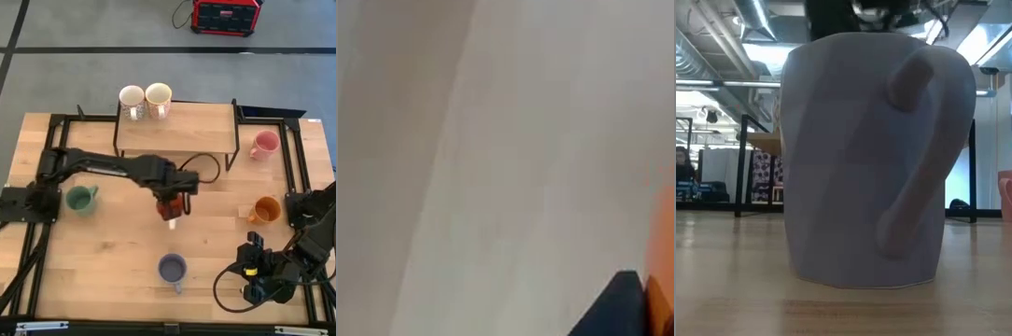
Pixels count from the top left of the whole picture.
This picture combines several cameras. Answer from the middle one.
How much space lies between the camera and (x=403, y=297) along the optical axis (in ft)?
0.813

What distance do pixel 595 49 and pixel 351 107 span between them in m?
0.109

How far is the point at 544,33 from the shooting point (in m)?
0.219

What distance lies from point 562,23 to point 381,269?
0.134 metres

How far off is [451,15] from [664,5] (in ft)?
0.287

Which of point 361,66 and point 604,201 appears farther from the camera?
point 361,66

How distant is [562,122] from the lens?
0.220 meters

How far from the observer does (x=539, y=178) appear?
0.738 feet

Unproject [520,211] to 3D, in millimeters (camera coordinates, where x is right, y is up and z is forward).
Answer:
(7, -19, 228)

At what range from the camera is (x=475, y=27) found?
22.8 centimetres

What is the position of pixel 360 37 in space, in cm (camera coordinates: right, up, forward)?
(-6.0, 5.5, 24.3)

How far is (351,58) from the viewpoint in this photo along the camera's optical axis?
0.804 feet

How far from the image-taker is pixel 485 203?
0.764 feet

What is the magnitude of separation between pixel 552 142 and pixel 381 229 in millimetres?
87

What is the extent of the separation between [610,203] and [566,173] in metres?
0.022

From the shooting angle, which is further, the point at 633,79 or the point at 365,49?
the point at 365,49

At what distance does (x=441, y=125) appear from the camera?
23.6 cm

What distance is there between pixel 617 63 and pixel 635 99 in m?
0.016

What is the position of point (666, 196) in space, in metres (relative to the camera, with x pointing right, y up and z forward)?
(0.065, -0.011, 0.207)

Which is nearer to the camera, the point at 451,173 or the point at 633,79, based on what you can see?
the point at 633,79

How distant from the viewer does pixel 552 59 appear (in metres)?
0.219
